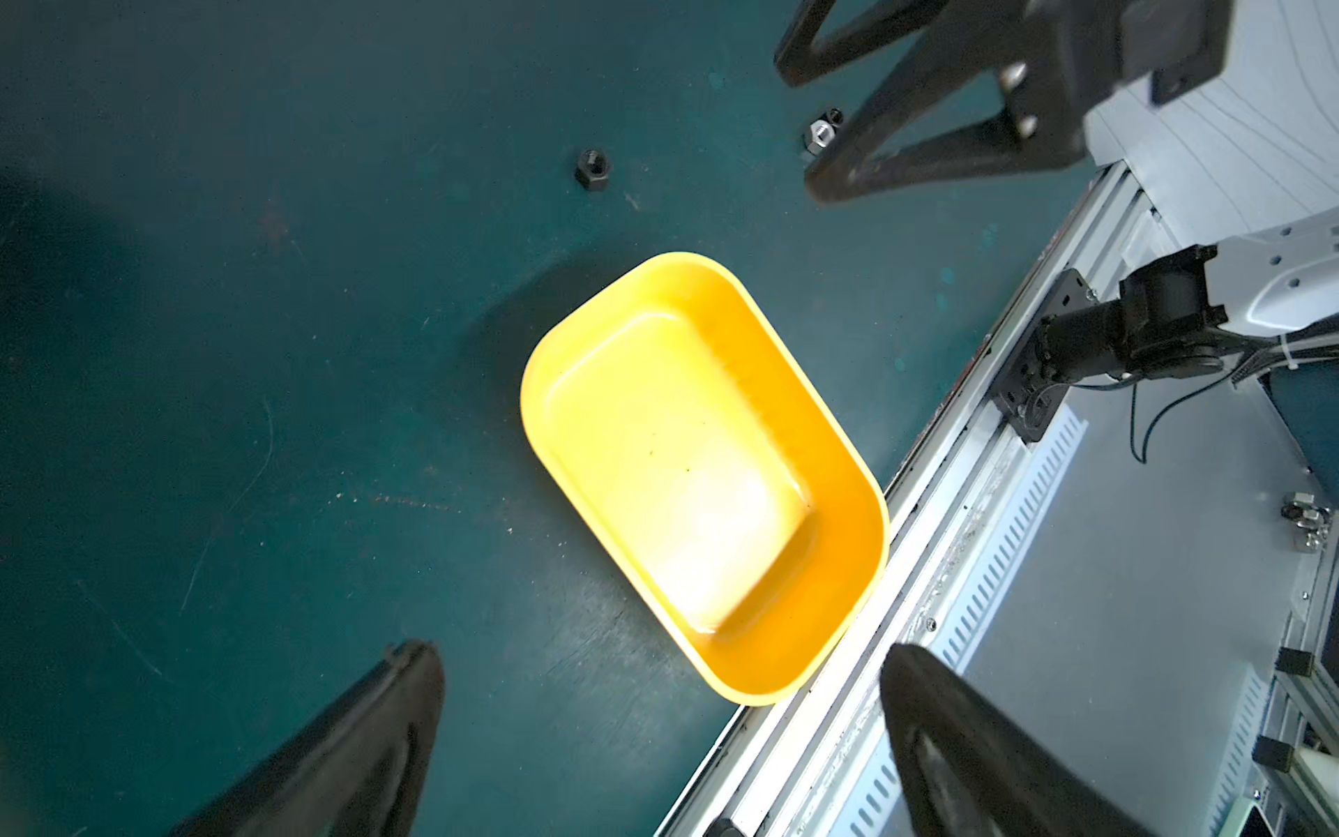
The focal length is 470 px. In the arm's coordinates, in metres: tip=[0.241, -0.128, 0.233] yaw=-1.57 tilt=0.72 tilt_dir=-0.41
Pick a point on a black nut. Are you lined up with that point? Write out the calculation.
Black nut: at (593, 164)
Where the gripper would land, going straight down: (548, 551)
Gap right in the picture ≈ 0.020 m
Gap up in the picture ≈ 0.257 m
Picture right, in the arm's axes = (cos(yaw), sin(yaw)) = (cos(-1.57), sin(-1.57)) = (0.001, -1.000)
Picture up, in the arm's axes = (-sin(yaw), cos(yaw)) = (1.000, 0.001)
Move = gap right × picture right + gap up × picture up = 0.020 × (0.001, -1.000) + 0.257 × (1.000, 0.001) = (0.257, -0.020) m
New position = tip + move = (0.241, -0.128) + (0.257, -0.020) = (0.498, -0.148) m
Distance to move = √(0.257² + (-0.020)²) = 0.258 m
Lined up (within 0.02 m)? 0.258 ≥ 0.02, so no
